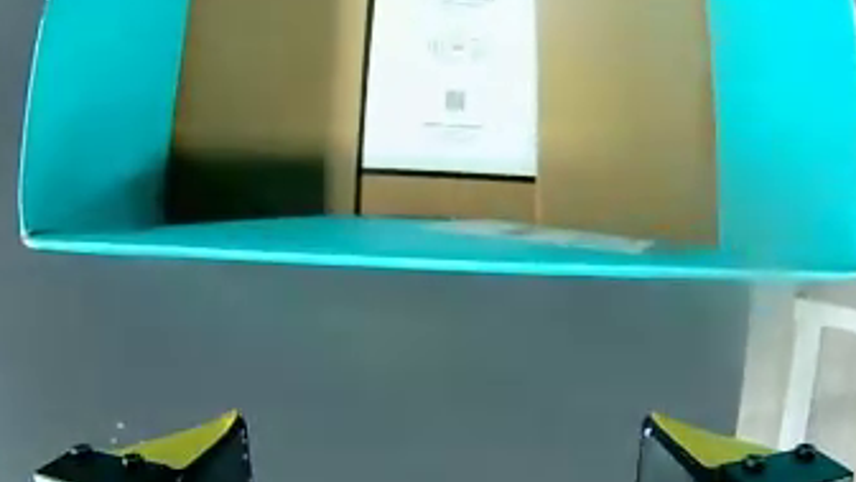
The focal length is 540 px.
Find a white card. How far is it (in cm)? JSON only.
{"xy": [454, 8], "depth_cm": 34.9}
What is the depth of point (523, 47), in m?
0.349
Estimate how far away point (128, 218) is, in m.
0.286
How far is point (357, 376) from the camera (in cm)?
34.9
